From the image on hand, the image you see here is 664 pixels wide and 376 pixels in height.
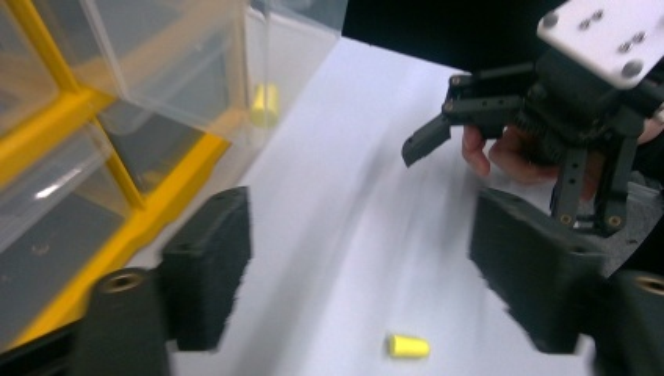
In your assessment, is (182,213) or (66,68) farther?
(182,213)

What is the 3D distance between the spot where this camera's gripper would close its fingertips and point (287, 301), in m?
0.141

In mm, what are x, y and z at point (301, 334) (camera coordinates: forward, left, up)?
(216, 18, -94)

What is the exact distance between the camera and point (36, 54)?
0.457ft

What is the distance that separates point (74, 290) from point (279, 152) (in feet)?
0.585

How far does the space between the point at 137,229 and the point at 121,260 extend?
21 millimetres

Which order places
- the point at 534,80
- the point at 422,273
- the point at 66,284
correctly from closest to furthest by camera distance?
the point at 66,284 < the point at 534,80 < the point at 422,273

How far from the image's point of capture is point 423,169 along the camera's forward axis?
0.315 m

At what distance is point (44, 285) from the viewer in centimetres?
18.1

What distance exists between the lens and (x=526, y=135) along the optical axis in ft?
0.836

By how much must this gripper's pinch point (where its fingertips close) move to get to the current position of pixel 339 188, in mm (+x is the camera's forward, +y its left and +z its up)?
(179, 3, 5)

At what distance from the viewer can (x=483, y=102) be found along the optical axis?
8.94 inches

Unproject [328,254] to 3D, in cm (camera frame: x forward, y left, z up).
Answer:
(25.2, 0.2, -5.0)

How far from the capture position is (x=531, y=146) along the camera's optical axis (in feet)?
0.836

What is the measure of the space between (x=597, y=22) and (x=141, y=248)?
0.301m

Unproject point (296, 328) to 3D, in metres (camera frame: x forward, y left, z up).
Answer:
(0.218, 0.022, -0.091)

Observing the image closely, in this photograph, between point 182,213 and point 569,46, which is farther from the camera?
point 182,213

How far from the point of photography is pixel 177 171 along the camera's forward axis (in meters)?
0.254

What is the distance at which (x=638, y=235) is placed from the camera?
1.118 meters

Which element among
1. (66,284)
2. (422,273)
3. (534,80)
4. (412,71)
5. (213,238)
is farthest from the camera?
(412,71)

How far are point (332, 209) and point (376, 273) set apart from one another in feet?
0.206

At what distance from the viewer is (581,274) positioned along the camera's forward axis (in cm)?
6.9

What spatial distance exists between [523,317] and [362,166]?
0.235 meters

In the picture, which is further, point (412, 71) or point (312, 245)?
point (412, 71)

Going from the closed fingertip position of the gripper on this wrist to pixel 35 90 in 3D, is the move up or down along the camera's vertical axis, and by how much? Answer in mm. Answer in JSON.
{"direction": "up", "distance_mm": 48}

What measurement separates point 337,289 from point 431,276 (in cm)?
7.1

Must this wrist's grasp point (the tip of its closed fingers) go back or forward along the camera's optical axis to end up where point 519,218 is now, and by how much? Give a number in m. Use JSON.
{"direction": "back", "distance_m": 0.030}
